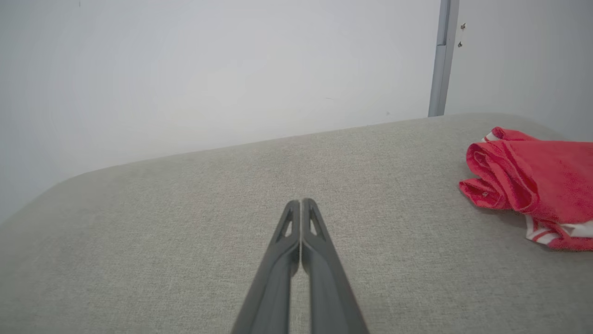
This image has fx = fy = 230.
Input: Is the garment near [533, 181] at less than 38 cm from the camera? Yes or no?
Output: Yes.
